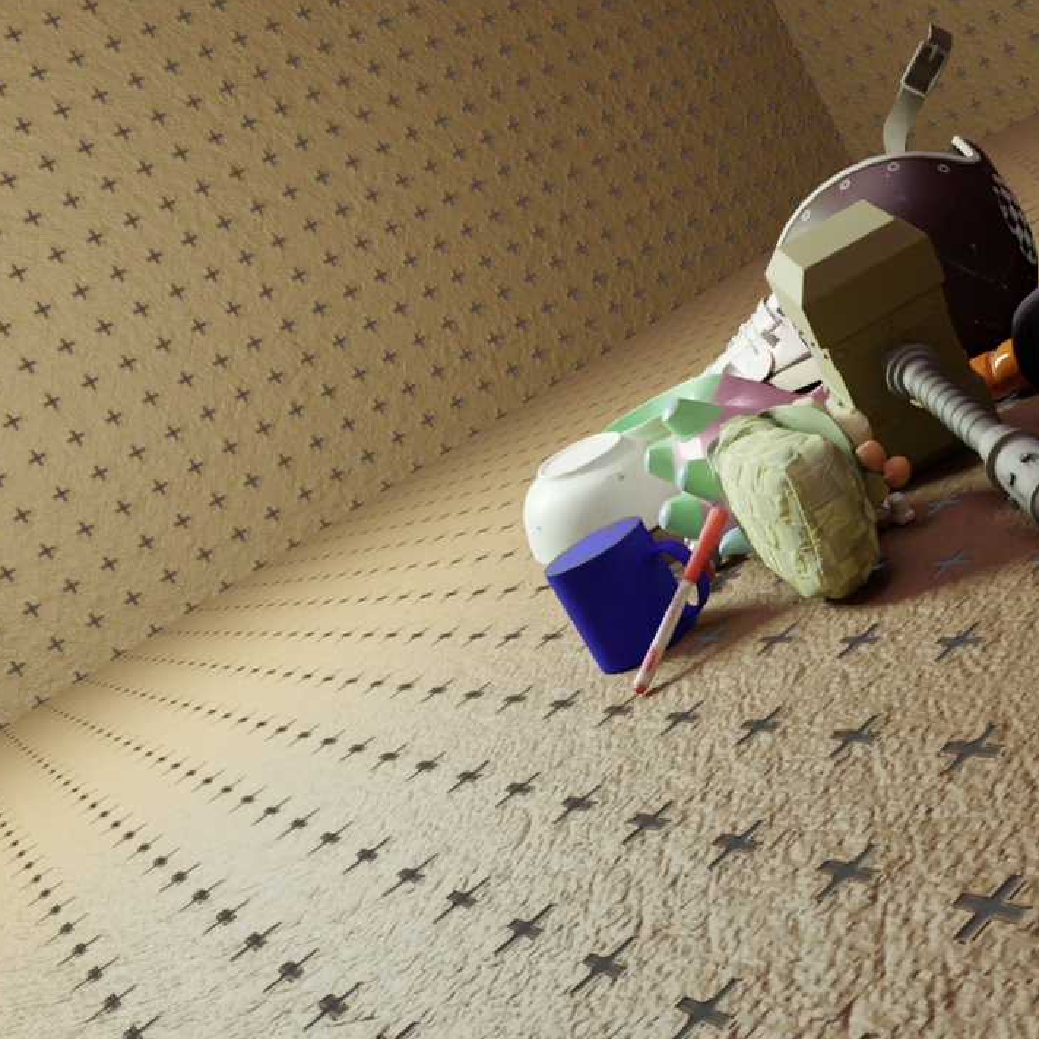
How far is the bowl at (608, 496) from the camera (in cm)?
119.1
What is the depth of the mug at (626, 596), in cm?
95.3
